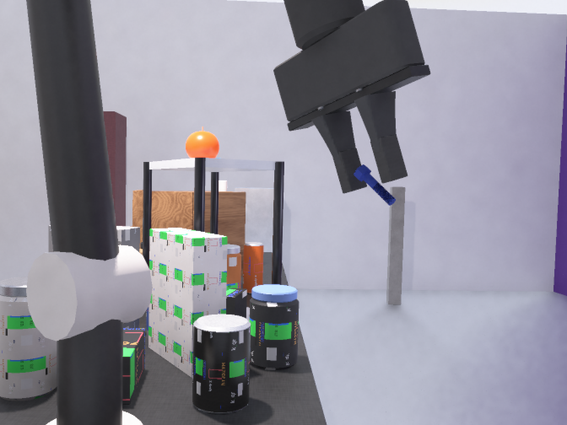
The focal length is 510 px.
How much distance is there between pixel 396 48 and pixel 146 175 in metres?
0.941

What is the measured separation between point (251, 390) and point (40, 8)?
536 mm

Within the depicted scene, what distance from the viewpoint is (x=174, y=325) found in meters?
0.790

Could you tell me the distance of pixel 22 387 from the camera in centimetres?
63.6

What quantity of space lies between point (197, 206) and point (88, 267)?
45.9cm

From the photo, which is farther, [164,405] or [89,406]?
[164,405]

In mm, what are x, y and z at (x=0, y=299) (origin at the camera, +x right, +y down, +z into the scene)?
(-363, 112, 634)

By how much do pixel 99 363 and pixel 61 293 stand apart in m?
0.079

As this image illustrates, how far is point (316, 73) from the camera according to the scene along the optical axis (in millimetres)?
331

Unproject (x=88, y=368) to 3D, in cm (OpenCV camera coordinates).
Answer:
(-18.4, 14.7, 47.1)

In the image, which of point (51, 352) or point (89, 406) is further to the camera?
point (51, 352)

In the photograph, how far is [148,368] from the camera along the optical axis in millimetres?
778

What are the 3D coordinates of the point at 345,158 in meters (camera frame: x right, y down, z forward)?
(0.041, -0.035, 0.339)

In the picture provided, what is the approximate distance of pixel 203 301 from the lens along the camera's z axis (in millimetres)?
750

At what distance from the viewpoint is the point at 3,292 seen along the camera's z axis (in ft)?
2.079

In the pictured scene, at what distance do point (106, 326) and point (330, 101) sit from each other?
307 mm

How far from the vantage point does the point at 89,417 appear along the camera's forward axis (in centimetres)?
47.4

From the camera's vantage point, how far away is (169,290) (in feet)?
2.636

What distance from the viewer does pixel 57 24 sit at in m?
0.480

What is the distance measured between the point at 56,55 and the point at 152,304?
49.1 centimetres
